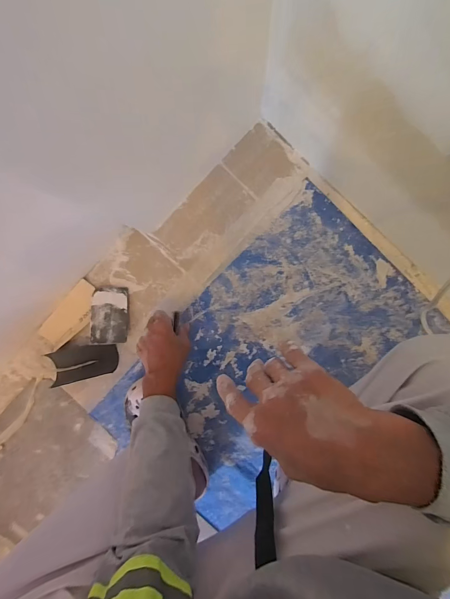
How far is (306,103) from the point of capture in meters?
0.410

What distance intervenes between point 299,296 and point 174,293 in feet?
0.821

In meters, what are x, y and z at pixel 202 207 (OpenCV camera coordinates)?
(-0.044, -0.181, 0.580)

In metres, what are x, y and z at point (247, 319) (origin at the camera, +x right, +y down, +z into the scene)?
(0.046, 0.040, 0.593)

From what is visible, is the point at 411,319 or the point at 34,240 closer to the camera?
the point at 34,240

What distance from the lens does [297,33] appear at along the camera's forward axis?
0.320 meters

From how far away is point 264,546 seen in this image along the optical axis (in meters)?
0.337

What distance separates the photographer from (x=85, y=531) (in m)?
0.385

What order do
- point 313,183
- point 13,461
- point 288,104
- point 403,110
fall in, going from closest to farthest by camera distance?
point 403,110, point 288,104, point 313,183, point 13,461

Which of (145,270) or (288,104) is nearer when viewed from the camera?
(288,104)

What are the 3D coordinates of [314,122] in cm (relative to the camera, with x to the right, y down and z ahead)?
(13.3, -26.4, 43.8)

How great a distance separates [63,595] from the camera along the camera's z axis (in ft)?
0.905

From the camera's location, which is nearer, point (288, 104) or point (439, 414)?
point (439, 414)

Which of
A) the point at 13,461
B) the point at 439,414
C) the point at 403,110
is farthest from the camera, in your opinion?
the point at 13,461

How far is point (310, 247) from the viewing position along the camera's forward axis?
0.575 m

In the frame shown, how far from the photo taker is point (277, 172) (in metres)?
0.566

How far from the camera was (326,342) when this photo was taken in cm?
59.3

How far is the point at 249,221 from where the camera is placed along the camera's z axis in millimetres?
574

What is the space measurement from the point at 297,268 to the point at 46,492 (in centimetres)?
73.6

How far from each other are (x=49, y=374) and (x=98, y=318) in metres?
0.184

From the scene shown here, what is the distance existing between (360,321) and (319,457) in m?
0.427

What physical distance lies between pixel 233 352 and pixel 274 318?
109 millimetres

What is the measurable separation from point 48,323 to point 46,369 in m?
0.103
